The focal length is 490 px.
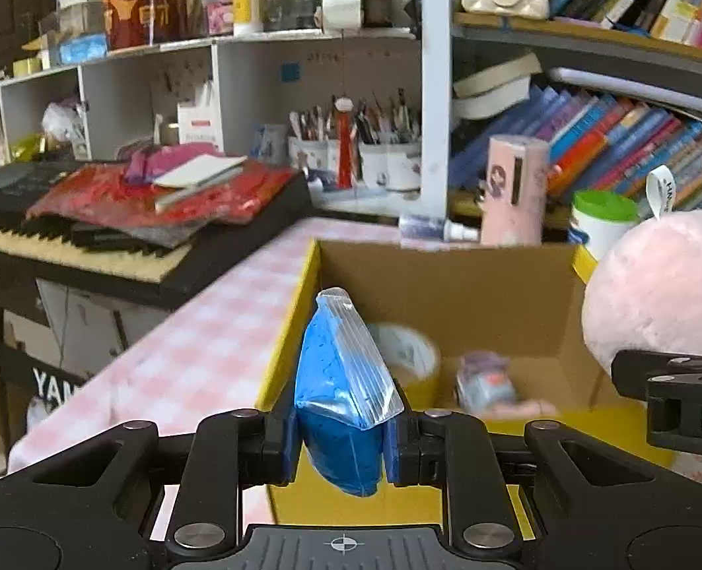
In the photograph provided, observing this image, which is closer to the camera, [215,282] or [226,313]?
[226,313]

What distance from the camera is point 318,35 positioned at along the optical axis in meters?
0.746

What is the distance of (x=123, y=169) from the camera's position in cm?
81.5

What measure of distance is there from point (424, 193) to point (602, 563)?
709 mm

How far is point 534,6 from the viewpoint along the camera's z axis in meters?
0.568

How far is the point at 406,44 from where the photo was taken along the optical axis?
3.020 ft

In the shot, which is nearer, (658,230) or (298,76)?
(658,230)

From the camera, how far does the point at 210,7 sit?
0.808 metres

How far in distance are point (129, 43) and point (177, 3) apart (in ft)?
0.417

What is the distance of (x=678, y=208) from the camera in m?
0.668

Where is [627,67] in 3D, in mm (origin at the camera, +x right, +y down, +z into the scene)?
(447, -348, 651)

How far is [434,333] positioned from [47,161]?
1.142 meters

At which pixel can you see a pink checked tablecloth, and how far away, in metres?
(206, 338), 0.494 metres

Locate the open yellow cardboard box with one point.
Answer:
(292, 332)

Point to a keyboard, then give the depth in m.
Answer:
(80, 239), 0.655 m

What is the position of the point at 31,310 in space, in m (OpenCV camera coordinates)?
(-1.329, 0.113, 1.748)

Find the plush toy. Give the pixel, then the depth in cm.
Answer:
(667,293), 15.4 cm

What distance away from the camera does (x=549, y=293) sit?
42.3 cm

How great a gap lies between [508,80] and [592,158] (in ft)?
0.607

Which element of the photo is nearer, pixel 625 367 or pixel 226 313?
pixel 625 367

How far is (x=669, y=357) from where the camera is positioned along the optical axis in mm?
148

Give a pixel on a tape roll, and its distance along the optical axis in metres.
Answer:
[409, 351], 0.433 metres
